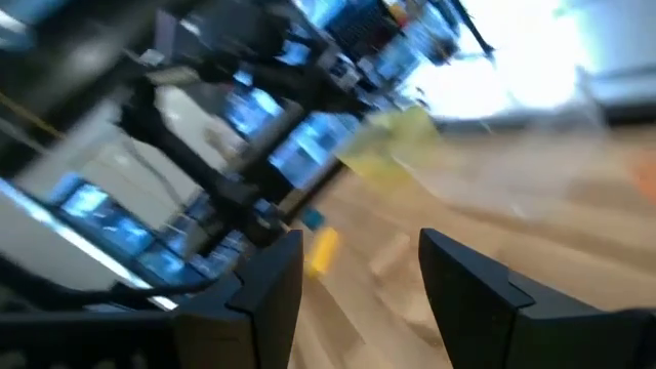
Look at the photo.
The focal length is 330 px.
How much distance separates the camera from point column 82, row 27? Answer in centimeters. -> 276.6 cm
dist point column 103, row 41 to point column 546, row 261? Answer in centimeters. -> 358.7 cm
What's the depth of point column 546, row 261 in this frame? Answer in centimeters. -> 27.5 cm
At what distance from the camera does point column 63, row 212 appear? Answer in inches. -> 117.3 in
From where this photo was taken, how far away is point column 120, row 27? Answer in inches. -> 112.0 in
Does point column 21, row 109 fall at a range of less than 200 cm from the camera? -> no
